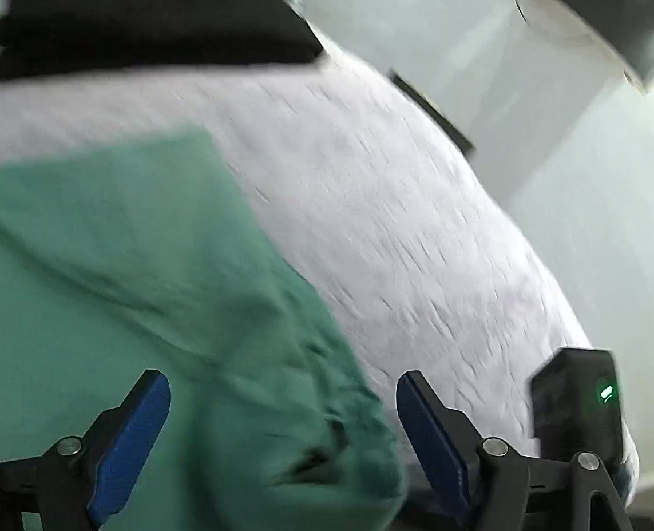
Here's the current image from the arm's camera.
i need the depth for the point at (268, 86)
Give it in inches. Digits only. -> 14.1
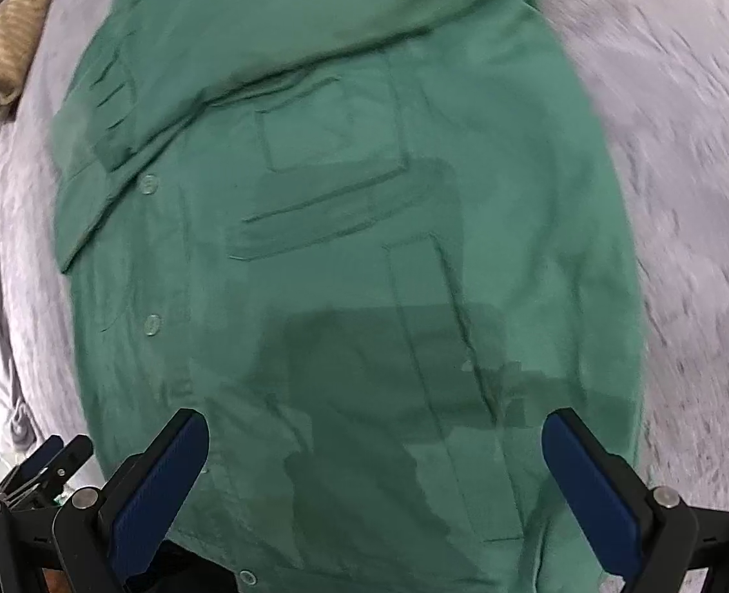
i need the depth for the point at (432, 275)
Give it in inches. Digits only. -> 6.8
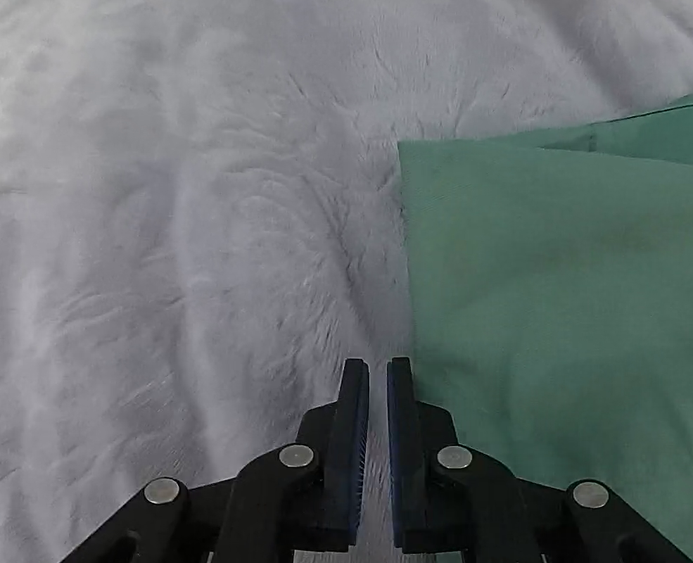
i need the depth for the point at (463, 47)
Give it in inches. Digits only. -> 6.8
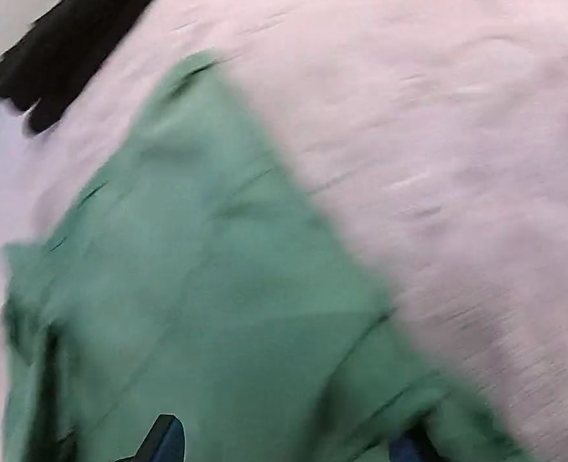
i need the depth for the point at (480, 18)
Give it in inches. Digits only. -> 5.1
